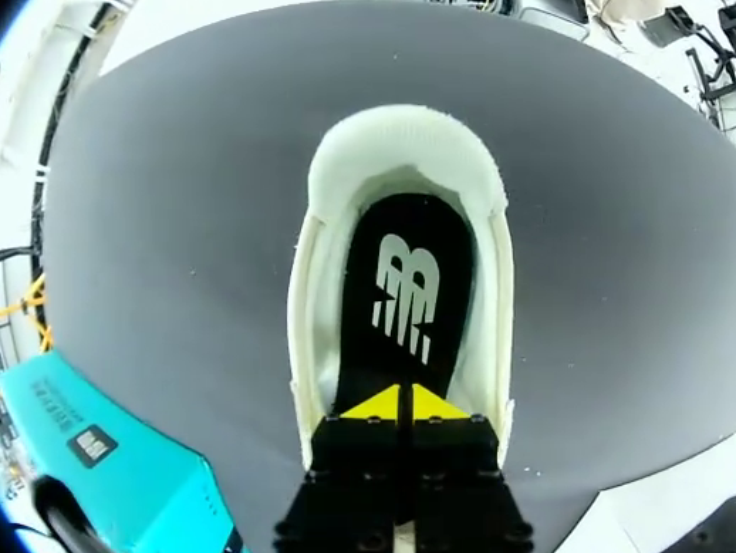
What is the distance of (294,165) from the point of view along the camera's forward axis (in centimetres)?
17.7

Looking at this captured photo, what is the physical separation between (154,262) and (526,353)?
0.291 metres

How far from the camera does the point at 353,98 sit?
0.546ft

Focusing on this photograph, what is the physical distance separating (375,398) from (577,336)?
0.507 feet

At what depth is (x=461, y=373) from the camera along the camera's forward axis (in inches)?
4.95

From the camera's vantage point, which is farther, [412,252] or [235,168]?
[235,168]

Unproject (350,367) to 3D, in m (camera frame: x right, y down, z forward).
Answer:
(-0.009, 0.042, 0.135)

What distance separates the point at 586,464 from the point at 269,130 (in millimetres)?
373

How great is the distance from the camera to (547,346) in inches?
6.65

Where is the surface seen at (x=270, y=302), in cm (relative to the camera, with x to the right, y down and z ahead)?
(-6.5, 1.7, 19.1)

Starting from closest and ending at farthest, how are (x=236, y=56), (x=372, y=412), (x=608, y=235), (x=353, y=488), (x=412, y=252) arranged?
1. (x=353, y=488)
2. (x=372, y=412)
3. (x=412, y=252)
4. (x=608, y=235)
5. (x=236, y=56)

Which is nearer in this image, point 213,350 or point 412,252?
point 412,252

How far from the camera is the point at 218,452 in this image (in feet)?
0.733

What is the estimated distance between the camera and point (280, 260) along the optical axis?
7.32 inches

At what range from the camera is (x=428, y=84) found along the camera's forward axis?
0.158 m

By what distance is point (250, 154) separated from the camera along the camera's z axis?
0.180 m

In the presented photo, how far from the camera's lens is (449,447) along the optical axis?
70 mm

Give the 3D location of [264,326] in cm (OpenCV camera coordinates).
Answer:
(-7.1, 3.3, 19.4)

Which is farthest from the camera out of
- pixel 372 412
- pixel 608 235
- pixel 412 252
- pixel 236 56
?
pixel 236 56

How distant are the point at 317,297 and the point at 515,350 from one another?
134mm

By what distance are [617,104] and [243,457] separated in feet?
1.397

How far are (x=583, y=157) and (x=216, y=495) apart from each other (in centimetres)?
45.2

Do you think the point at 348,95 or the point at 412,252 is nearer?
the point at 412,252
